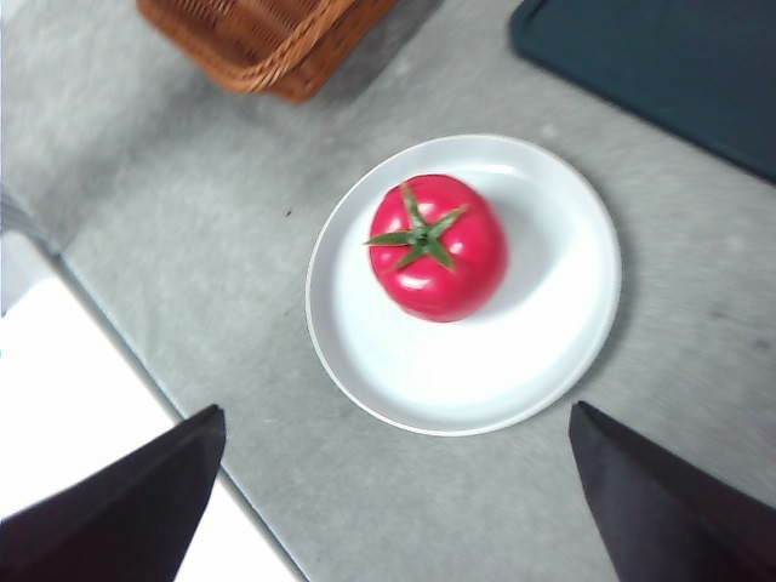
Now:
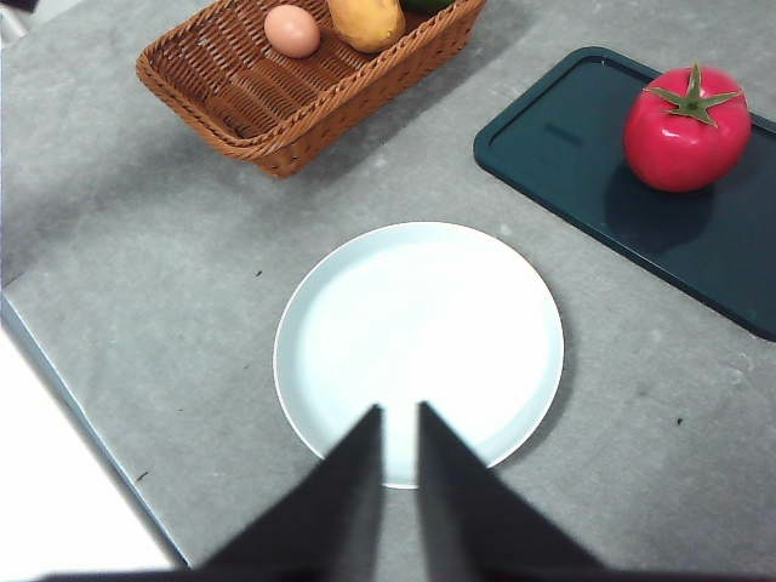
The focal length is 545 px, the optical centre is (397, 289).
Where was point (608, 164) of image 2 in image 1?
[675, 29]
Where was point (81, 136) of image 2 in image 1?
[107, 85]
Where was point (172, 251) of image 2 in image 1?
[205, 198]
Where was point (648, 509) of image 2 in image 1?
[718, 445]
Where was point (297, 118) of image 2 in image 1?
[298, 36]
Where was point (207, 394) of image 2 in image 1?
[253, 343]
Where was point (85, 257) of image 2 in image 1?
[127, 214]
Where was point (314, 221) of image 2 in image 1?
[339, 148]
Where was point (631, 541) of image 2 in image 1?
hidden
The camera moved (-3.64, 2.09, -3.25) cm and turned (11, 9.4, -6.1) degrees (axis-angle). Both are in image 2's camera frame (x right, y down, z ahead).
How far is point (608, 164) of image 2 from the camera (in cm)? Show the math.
Same point in image 1: (675, 29)
Lens distortion: small
Corrected for the turn = (675, 29) rotated by (-11, -9.4, 6.1) degrees = (574, 182)
Parallax in x = 574 - 608 = -34 px
Pixels from centre = 574 - 397 = 177 px
Depth = (focal length * move right - pixels from centre * move ahead) / parallax = (545 * (-3.64) - 177 * (-3.25)) / (-34) = (-1983.8 - (-575.25)) / (-34) = -1408.55 / (-34) = 41.4 cm
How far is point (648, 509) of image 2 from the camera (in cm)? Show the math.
Same point in image 1: (718, 445)
Lens distortion: small
Corrected for the turn = (718, 445) rotated by (-11, -9.4, 6.1) degrees = (604, 578)
Parallax in y = 578 - 509 = 69 px
Pixels from centre = 578 - 289 = 289 px
Depth = (focal length * move down - pixels from centre * move ahead) / parallax = (545 * 2.09 - 289 * (-3.25)) / 69 = (1139.05 - (-939.25)) / 69 = 2078.3 / 69 = 30.1 cm
